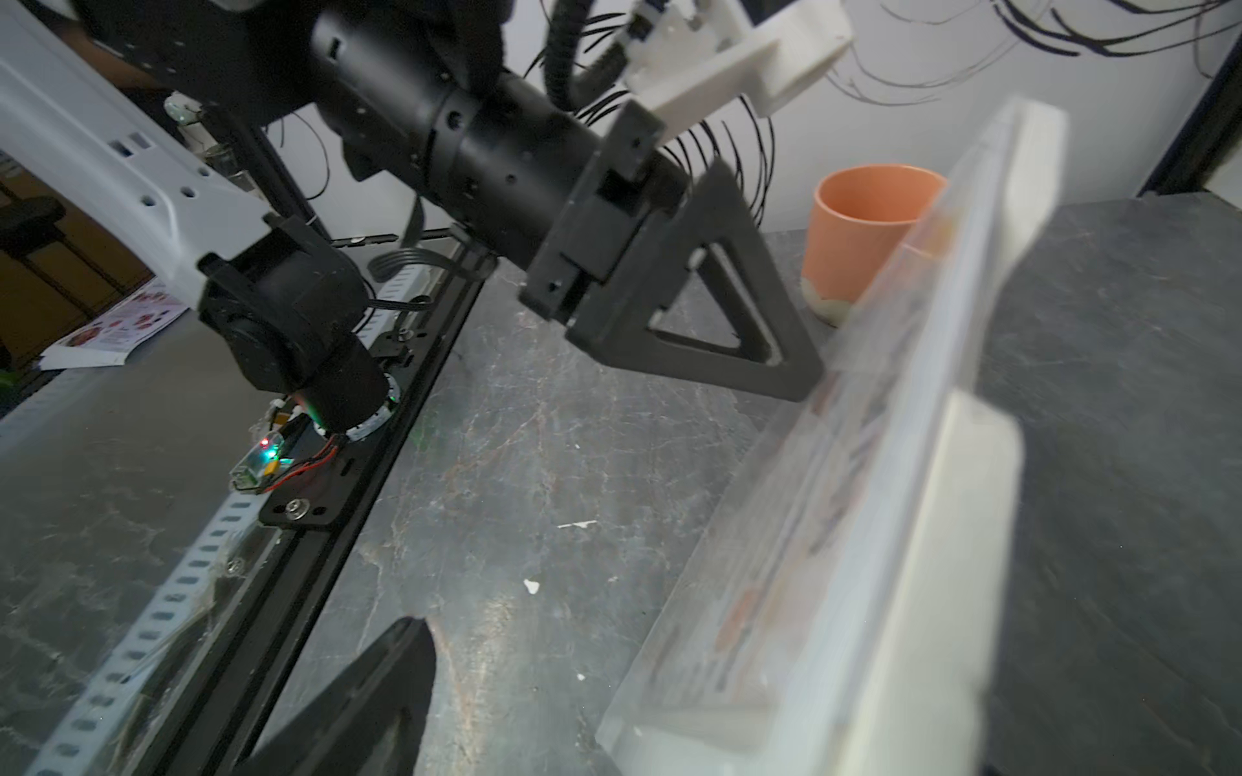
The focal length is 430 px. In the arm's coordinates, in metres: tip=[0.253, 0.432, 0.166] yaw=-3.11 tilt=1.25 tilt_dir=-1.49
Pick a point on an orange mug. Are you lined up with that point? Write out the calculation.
Orange mug: pixel (873, 200)
Where the gripper would land if lowered straight down: (651, 750)
Gap right in the image ≈ 0.199 m
Gap up in the image ≈ 0.312 m
Image right, in the arm's axes = (cos(yaw), sin(yaw)) = (cos(-3.11), sin(-3.11)) = (-1.000, -0.032)
Image up, in the arm's axes = (-sin(yaw), cos(yaw)) = (0.032, -1.000)
Move = gap right * image right + gap up * image up = 0.199 * (-1.000, -0.032) + 0.312 * (0.032, -1.000) = (-0.189, -0.318) m
Target = tip + move = (0.253, 0.432) + (-0.189, -0.318) = (0.064, 0.114) m
Length of the move = sqrt((-0.189)^2 + (-0.318)^2) = 0.370 m
Lined up (within 0.02 m)? 0.370 >= 0.02, so no
